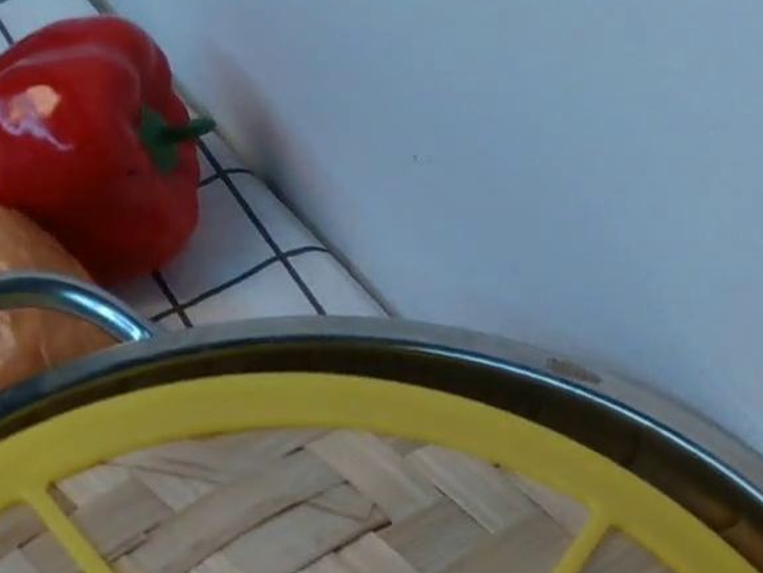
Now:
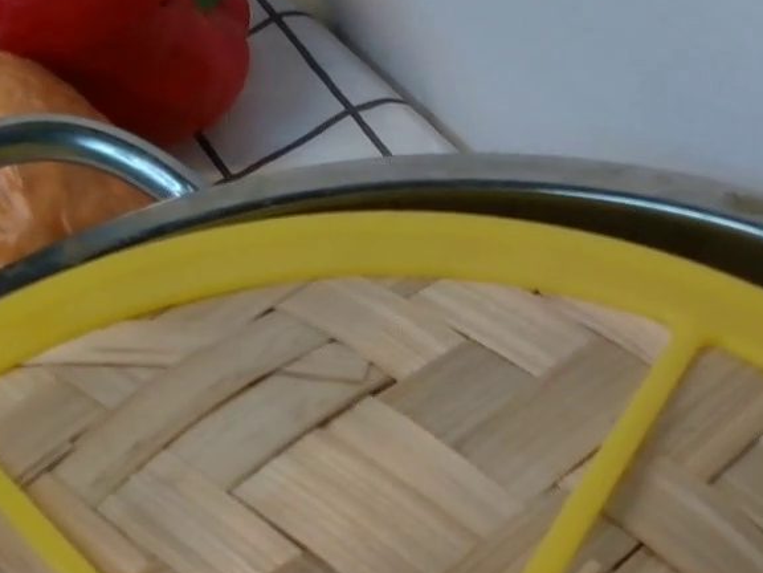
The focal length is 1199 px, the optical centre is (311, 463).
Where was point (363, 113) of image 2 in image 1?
[291, 259]
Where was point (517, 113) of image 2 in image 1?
[413, 268]
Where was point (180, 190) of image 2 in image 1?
[138, 332]
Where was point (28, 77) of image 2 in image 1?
[18, 231]
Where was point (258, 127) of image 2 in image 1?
[204, 266]
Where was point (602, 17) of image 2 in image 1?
[472, 206]
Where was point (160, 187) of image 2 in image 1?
[121, 330]
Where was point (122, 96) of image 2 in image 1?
[92, 241]
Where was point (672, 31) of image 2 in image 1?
[521, 223]
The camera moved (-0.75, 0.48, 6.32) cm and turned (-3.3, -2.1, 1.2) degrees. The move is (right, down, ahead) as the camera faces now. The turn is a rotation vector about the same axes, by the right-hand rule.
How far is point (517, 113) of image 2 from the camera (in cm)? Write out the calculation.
Same point in image 1: (413, 268)
Lens distortion: small
With the camera's turn undone = (413, 268) rotated by (3.3, 2.1, -1.2) degrees = (454, 193)
Shift in y = 193 - 113 = 80 px
Pixels from centre = 193 - 463 = -270 px
Depth = (focal length · move down - pixels from centre · move ahead) / shift = (1199 · 0.48 - (-270) · 6.32) / 80 = (575.52 - (-1706.4)) / 80 = 2281.92 / 80 = 28.5 cm
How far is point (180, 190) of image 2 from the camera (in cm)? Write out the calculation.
Same point in image 1: (138, 332)
Lens distortion: small
With the camera's turn undone = (138, 332) rotated by (3.3, 2.1, -1.2) degrees = (178, 266)
Shift in y = 266 - 190 = 76 px
Pixels from centre = 266 - 463 = -197 px
Depth = (focal length · move down - pixels from centre · move ahead) / shift = (1199 · 0.48 - (-197) · 6.32) / 76 = (575.52 - (-1245.04)) / 76 = 1820.56 / 76 = 24.0 cm
